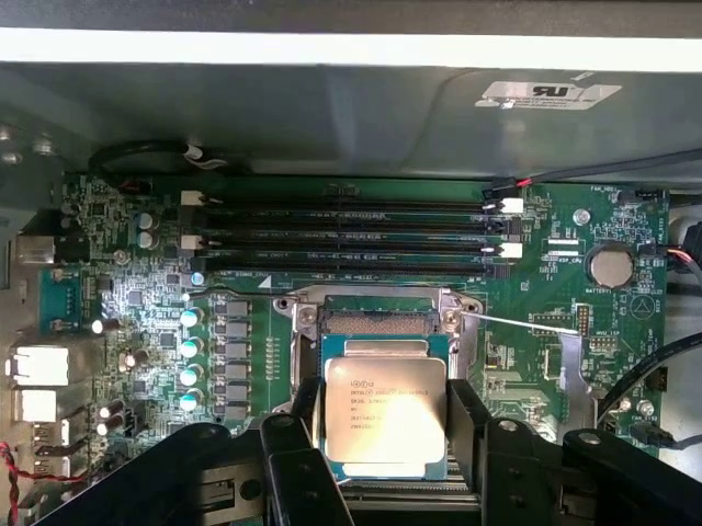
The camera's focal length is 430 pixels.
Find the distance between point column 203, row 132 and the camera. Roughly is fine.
From where the picture was taken, point column 203, row 132 is about 159 mm away.

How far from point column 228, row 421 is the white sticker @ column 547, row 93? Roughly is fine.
Taking depth into account, the white sticker @ column 547, row 93 and point column 228, row 421 are 202 mm apart.

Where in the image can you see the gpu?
The camera can't see the gpu from here.

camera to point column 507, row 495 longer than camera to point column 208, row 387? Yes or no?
no

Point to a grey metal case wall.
column 328, row 119

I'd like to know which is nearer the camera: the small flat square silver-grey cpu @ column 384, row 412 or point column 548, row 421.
Between the small flat square silver-grey cpu @ column 384, row 412 and point column 548, row 421, the one closer to the camera is the small flat square silver-grey cpu @ column 384, row 412.

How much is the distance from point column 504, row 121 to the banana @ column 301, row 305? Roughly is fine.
The camera can't see the banana from here.

